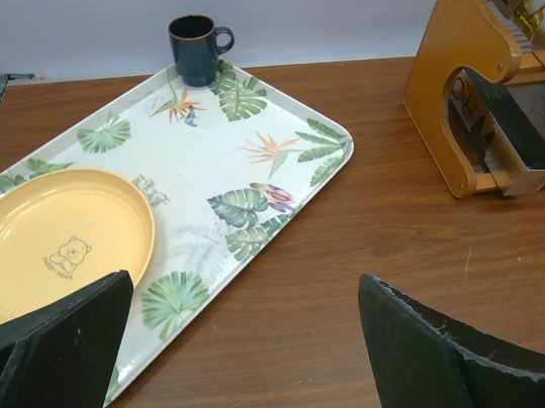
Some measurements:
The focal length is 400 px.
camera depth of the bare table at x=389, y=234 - 44.9 cm
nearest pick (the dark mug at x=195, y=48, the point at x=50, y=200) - the point at x=50, y=200
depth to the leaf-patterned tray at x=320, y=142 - 52.3 cm
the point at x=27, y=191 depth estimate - 44.2 cm
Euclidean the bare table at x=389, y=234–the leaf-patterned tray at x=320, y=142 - 15.4 cm
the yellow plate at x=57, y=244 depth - 42.0 cm
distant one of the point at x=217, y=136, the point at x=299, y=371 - the point at x=217, y=136
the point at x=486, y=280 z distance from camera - 41.9 cm
